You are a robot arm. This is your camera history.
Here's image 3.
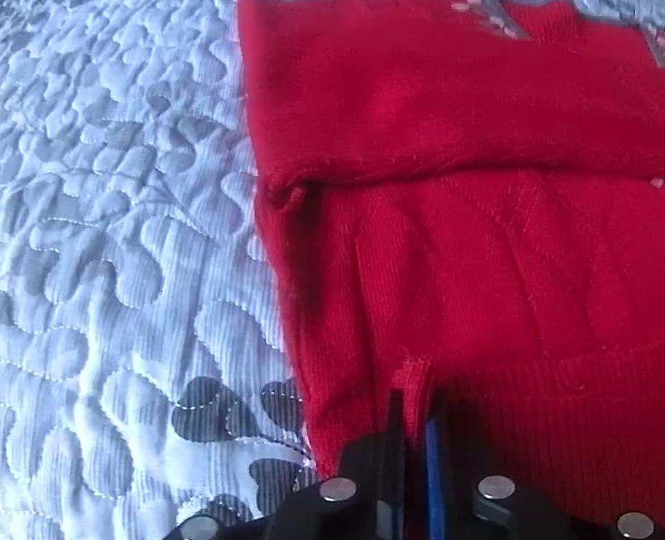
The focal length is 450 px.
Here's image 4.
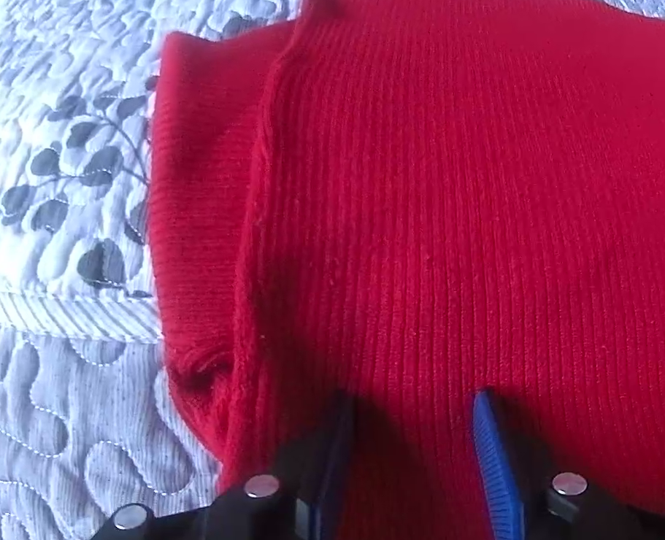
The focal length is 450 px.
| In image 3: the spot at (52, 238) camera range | 16.3 cm |
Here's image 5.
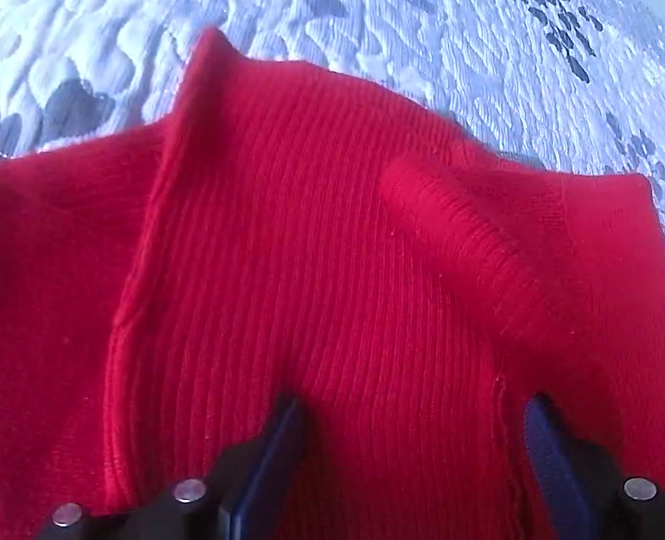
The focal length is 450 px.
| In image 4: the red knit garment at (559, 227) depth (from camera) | 12.6 cm |
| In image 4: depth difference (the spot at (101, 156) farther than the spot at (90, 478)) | 5.9 cm |
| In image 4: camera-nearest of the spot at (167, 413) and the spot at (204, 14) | The spot at (167, 413) |
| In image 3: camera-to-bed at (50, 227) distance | 16.6 cm |
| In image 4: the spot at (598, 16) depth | 19.1 cm |
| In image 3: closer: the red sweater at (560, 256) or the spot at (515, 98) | The red sweater at (560, 256) |
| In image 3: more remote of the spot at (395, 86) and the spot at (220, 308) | The spot at (395, 86) |
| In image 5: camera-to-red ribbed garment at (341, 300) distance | 12.9 cm |
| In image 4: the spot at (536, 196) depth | 13.2 cm |
